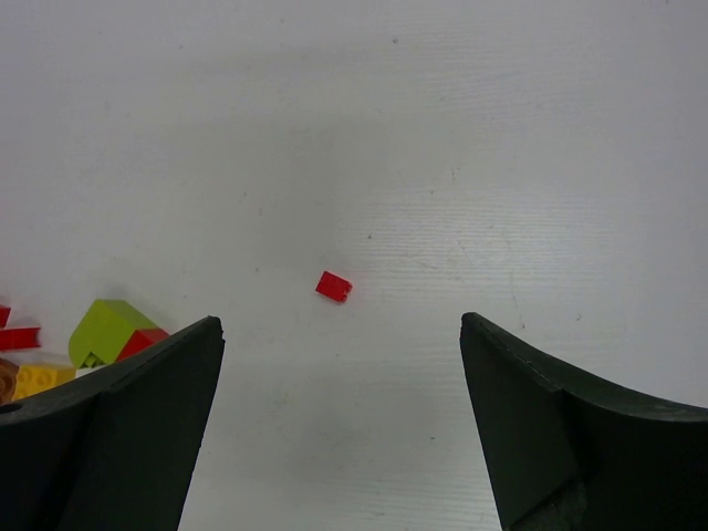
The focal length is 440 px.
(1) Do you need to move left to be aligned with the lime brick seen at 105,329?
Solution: Yes.
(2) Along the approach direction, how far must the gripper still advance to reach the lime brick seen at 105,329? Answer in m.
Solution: About 0.082 m.
